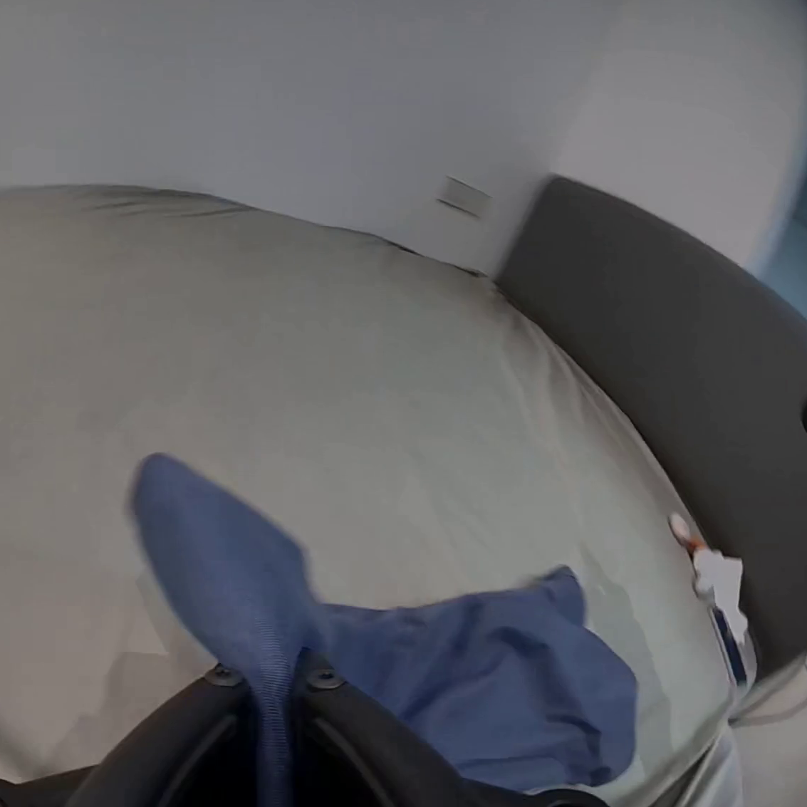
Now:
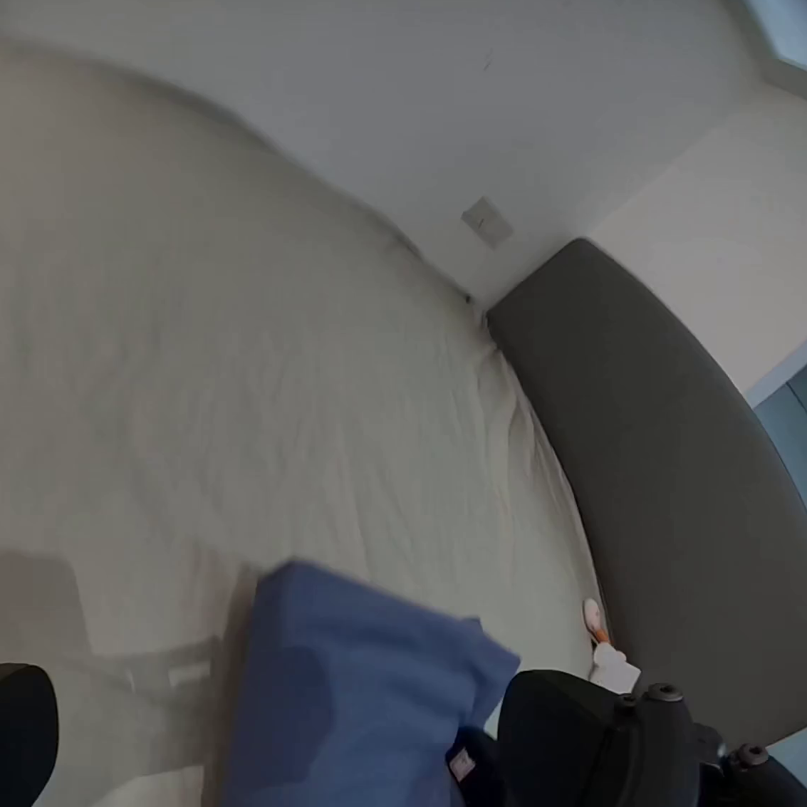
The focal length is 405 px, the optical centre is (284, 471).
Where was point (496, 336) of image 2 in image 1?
[512, 299]
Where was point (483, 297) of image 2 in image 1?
[487, 268]
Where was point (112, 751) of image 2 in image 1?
hidden
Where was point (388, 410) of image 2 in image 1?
[438, 428]
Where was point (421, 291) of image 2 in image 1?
[430, 294]
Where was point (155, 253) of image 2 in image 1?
[215, 378]
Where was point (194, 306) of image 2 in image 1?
[263, 412]
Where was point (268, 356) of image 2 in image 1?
[331, 428]
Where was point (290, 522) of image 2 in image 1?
[391, 550]
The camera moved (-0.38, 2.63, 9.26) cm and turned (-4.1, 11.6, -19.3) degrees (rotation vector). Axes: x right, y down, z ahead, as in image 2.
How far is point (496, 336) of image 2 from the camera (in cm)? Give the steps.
In image 1: (512, 299)
Lens distortion: too large to triangulate
Depth ≈ 120.3 cm
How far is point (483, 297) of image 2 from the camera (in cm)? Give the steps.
In image 1: (487, 268)
Lens distortion: too large to triangulate
Depth ≈ 129.3 cm
